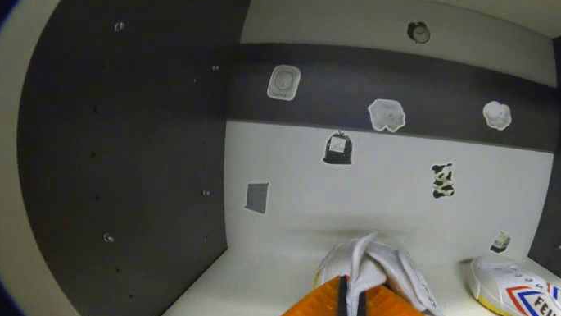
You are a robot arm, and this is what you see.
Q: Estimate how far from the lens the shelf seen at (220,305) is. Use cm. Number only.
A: 22.0
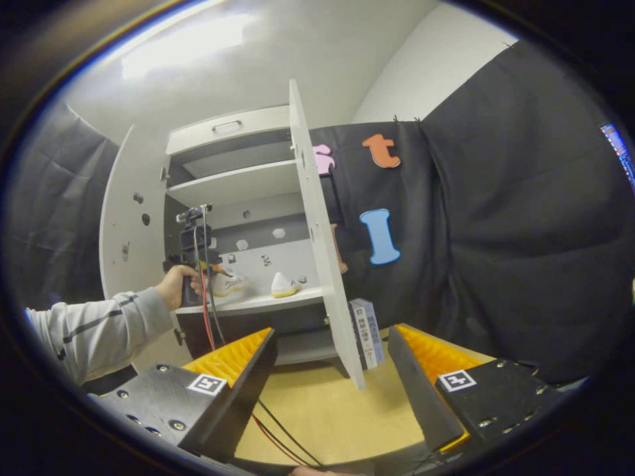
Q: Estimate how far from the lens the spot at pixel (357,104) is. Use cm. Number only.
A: 235.2
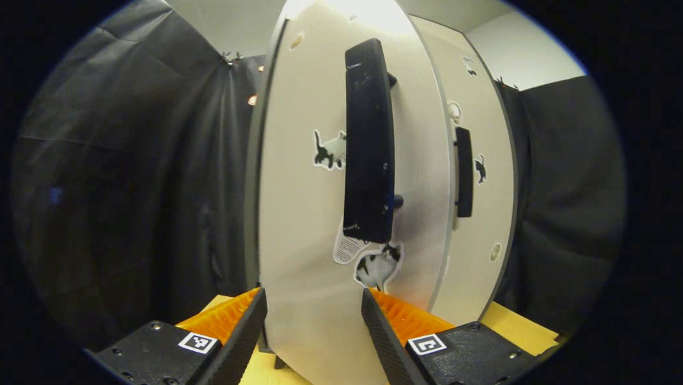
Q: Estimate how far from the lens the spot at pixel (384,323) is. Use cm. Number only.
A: 8.8
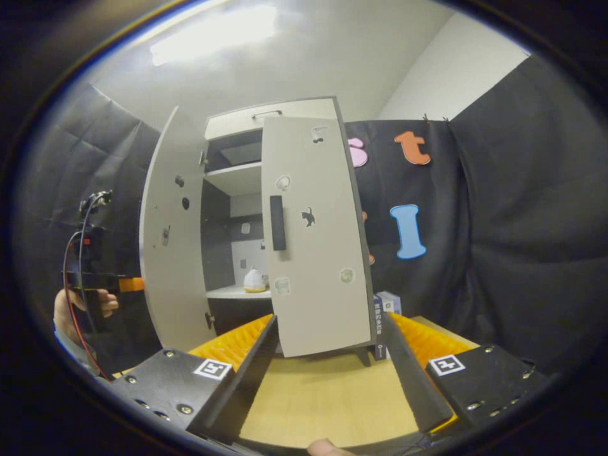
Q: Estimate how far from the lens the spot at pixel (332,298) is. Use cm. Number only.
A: 48.7
